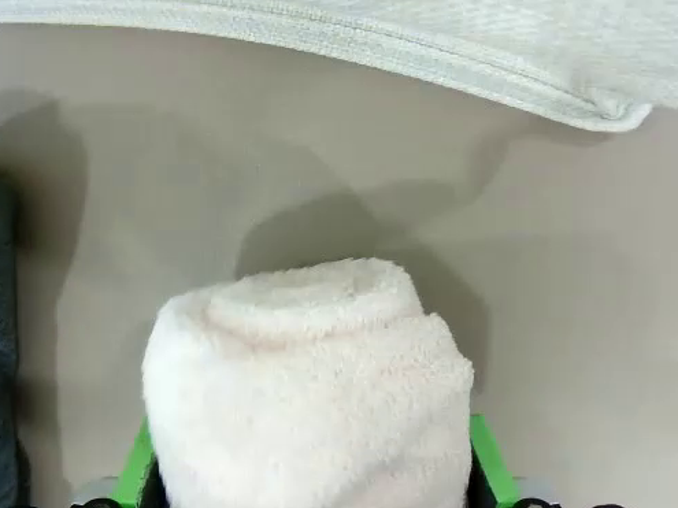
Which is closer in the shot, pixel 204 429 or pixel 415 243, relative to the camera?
pixel 204 429

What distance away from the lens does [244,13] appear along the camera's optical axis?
127 mm

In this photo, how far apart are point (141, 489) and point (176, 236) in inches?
3.30

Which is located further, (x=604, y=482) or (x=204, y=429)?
(x=604, y=482)

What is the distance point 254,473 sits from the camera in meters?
0.09

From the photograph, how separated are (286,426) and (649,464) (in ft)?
0.49

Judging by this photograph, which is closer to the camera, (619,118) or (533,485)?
(533,485)

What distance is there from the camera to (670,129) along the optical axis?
125 millimetres

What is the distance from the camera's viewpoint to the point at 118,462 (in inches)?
7.05

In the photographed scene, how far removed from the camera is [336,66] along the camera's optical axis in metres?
0.14

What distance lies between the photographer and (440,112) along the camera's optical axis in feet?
0.45

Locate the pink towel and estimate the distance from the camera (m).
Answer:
[311, 399], 0.092 m

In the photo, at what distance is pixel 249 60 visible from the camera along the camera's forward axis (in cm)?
14.0

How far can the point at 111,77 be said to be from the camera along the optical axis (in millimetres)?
146

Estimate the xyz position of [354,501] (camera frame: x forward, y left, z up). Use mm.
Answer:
(90, -3, -49)

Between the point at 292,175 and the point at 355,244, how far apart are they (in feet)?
0.09

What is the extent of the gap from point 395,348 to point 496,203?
2.48 inches

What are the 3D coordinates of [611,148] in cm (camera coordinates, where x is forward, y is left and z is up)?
(13.0, -8.1, 3.2)
